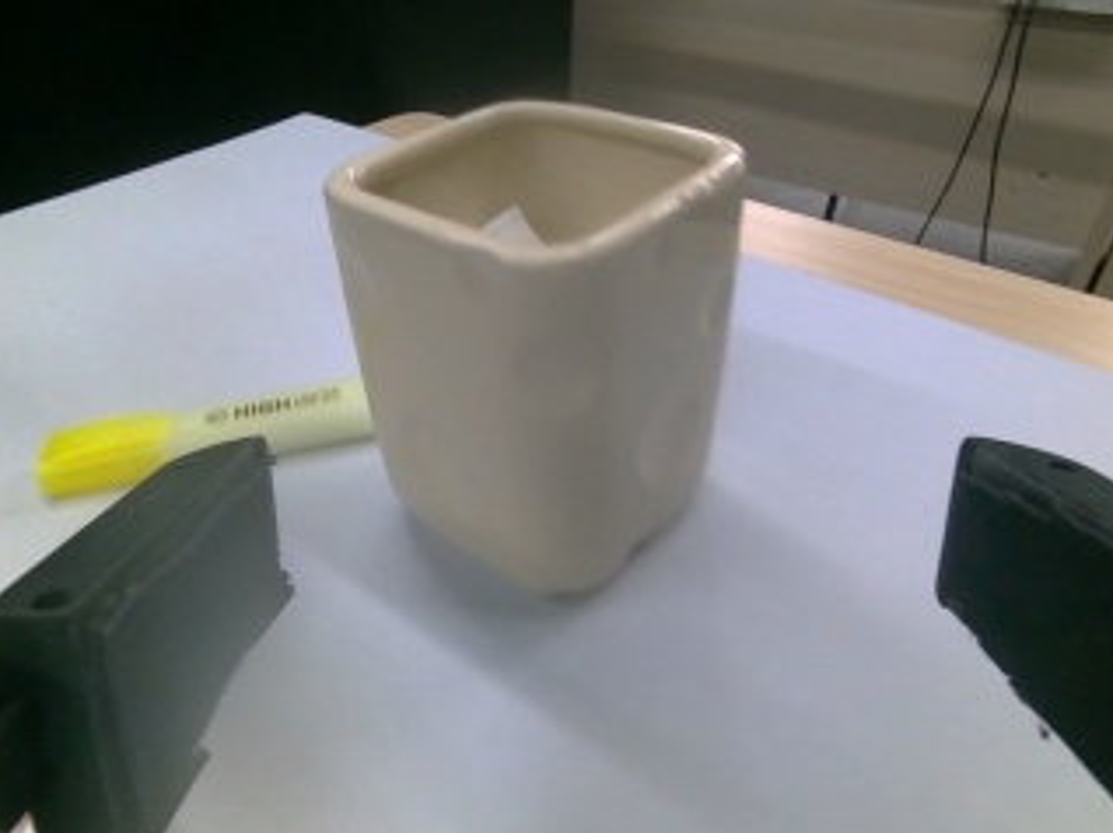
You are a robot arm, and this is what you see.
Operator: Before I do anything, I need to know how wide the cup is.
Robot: 9.4 cm
